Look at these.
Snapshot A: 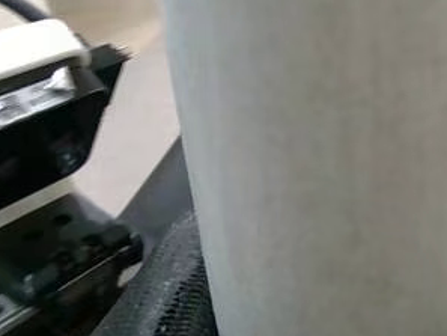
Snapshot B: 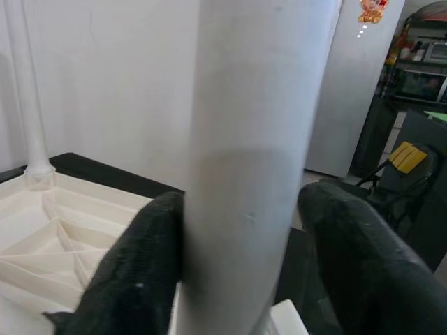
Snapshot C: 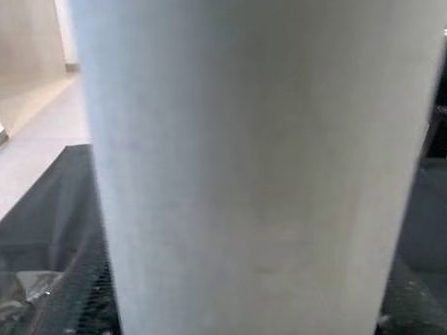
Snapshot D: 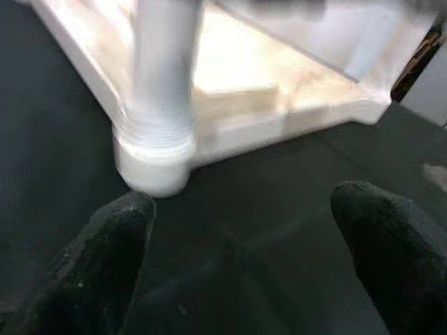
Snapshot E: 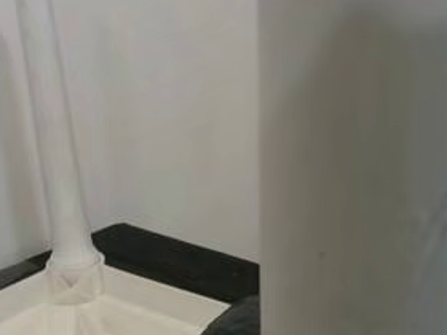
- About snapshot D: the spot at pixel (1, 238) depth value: 161 millimeters
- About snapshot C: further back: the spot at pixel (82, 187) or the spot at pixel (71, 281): the spot at pixel (82, 187)
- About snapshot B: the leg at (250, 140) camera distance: 67 millimeters
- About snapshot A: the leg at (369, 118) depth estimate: 50 millimeters
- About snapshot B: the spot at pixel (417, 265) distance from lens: 60 millimeters
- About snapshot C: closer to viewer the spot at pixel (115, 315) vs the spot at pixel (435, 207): the spot at pixel (115, 315)
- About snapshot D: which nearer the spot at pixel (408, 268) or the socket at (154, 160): the spot at pixel (408, 268)
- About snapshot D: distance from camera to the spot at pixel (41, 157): 213 millimeters
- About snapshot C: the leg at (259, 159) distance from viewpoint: 49 millimeters
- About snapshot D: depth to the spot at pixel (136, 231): 82 millimeters
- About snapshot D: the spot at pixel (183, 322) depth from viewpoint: 145 millimeters
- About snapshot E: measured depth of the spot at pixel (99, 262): 675 millimeters
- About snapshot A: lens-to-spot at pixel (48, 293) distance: 181 millimeters
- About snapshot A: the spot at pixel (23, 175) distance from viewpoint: 179 millimeters
